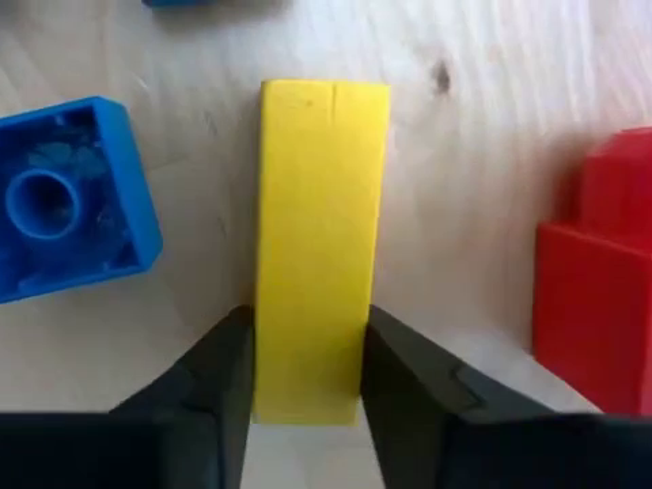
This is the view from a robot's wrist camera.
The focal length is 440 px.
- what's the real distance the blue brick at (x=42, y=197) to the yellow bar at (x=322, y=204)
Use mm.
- 53 mm
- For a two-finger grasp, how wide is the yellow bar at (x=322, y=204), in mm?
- 24 mm
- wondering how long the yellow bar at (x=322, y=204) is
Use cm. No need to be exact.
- 7 cm
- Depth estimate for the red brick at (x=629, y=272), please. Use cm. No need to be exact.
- 8 cm
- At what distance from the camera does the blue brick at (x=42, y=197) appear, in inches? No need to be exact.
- 3 in
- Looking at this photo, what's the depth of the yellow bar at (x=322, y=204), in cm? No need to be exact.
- 9 cm
